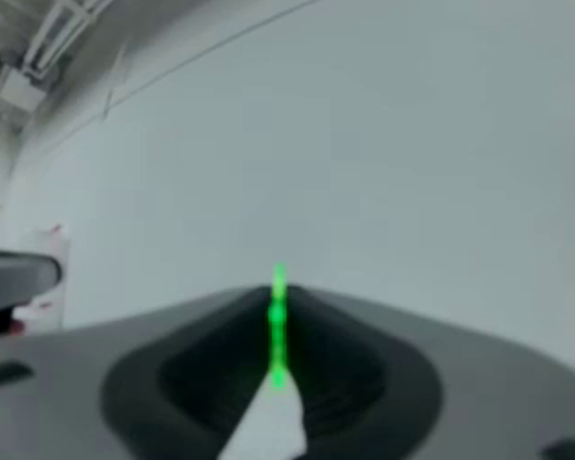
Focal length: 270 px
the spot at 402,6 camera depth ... 21.7 inches
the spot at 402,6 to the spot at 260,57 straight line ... 19.0 inches
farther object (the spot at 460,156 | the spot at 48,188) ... the spot at 48,188
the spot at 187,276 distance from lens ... 32.4 inches
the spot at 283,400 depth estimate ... 24.4 inches
